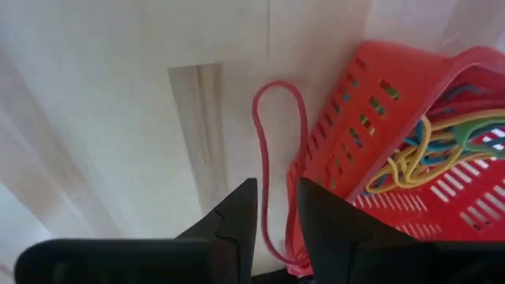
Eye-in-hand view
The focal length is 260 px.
Input: From the wrist camera view, how far is the small red square plastic bin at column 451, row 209 from the fingertips (centimeters)? Tell me briefly.
Output: Looks like 13.4 cm.
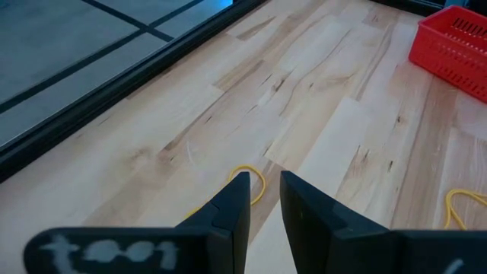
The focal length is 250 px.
Input: From the wrist camera view, how far is the small red square plastic bin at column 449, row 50 from the fingertips (centimeters)? Tell me briefly.
Output: Looks like 38.2 cm.
